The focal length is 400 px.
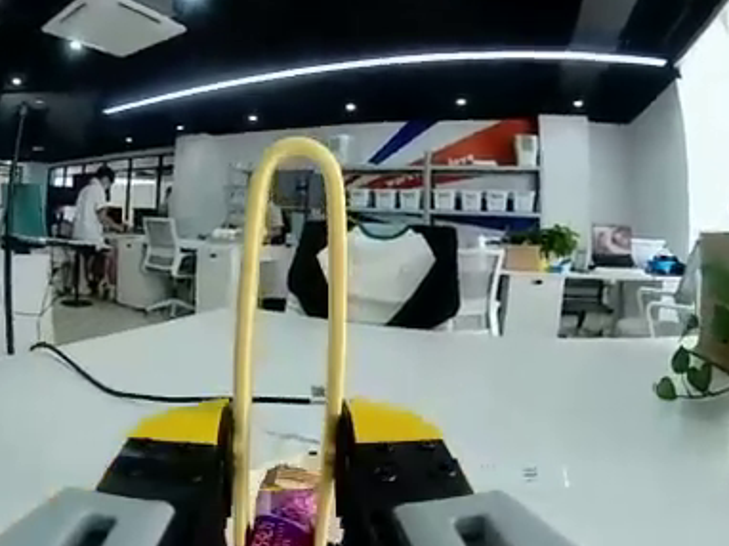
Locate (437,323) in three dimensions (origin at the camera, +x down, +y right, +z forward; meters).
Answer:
(0.128, 0.186, 0.994)

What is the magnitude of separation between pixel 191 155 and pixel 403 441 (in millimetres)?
5849

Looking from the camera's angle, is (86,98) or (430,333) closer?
(430,333)

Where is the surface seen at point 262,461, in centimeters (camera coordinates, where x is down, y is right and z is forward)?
(18.7, -9.0, 35.4)

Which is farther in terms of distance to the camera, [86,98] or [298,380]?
[86,98]

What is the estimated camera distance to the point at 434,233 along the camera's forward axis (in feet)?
3.558

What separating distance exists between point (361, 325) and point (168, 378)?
0.528 metres

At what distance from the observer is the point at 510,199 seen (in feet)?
14.646

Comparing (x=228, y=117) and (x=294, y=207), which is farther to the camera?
(x=228, y=117)

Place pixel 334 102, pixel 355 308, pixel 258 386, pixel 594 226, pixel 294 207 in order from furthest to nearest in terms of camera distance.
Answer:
pixel 334 102
pixel 294 207
pixel 594 226
pixel 355 308
pixel 258 386

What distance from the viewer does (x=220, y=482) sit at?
0.233 feet

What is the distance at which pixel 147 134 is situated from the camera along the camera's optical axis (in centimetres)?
490.1

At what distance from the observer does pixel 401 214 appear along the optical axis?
4.932 m

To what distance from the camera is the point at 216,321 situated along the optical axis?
88.7 cm

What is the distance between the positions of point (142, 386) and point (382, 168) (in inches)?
188.51

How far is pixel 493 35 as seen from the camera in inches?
126.68

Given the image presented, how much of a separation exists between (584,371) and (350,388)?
0.427 metres

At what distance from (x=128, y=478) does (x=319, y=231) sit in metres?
1.090

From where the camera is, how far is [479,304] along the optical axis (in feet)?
7.337

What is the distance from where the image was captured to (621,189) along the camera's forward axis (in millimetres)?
4121

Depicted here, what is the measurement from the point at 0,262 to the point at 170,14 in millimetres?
2187

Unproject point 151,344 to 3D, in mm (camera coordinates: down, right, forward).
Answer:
(141, -379, 651)

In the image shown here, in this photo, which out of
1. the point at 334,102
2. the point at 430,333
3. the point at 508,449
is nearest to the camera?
the point at 508,449
